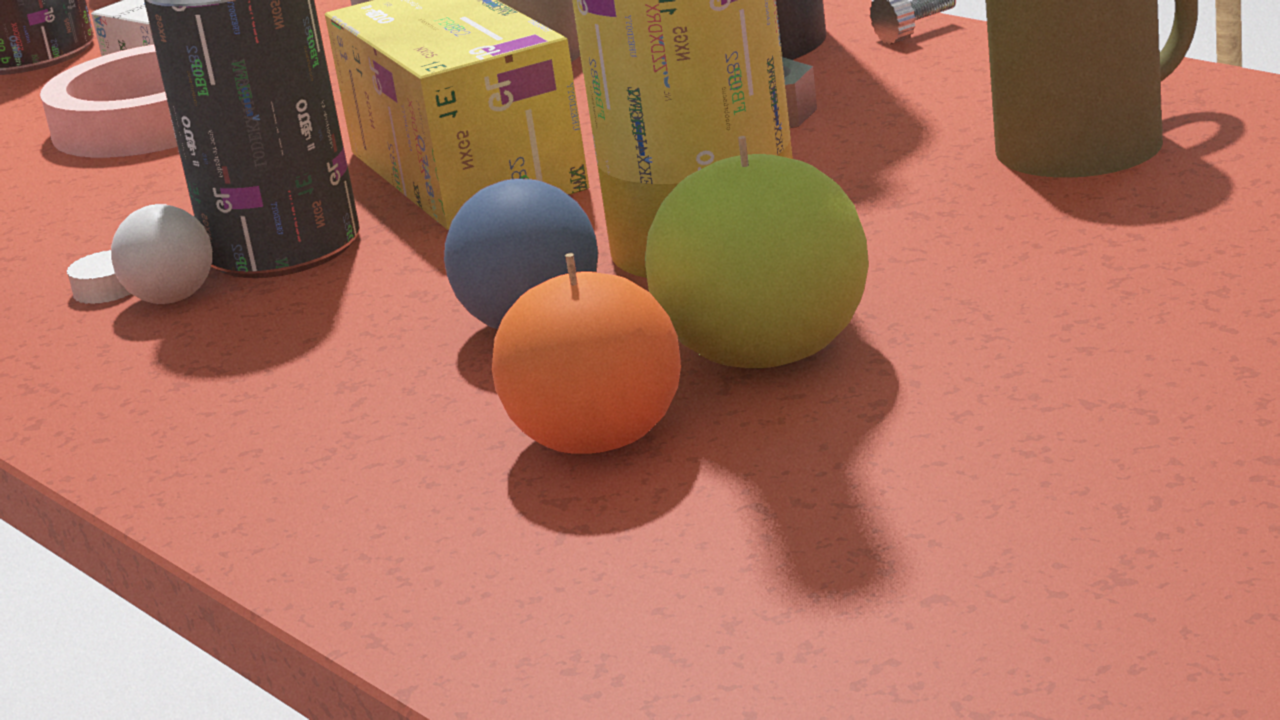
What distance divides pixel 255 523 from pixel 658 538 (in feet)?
0.450

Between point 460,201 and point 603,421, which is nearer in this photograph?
point 603,421

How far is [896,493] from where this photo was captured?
694 mm

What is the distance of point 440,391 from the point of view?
80.2 centimetres

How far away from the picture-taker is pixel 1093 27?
34.47 inches

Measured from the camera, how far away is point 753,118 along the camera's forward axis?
2.760ft

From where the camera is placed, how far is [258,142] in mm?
891

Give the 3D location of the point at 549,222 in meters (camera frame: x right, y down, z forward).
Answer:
(-0.032, -0.049, 0.807)

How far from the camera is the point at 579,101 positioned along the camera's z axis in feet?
3.504

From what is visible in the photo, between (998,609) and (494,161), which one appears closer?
(998,609)

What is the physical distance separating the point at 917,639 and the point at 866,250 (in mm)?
190

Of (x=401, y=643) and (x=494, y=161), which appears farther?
(x=494, y=161)

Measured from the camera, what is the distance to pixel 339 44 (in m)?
1.006

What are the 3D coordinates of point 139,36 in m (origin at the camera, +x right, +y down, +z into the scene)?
(-0.266, -0.172, 1.197)

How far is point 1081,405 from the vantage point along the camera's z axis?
729 mm

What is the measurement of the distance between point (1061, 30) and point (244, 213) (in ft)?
1.087

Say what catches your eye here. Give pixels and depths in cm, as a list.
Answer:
- bolt [902,16]: 107.1 cm

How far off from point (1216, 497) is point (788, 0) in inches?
18.34
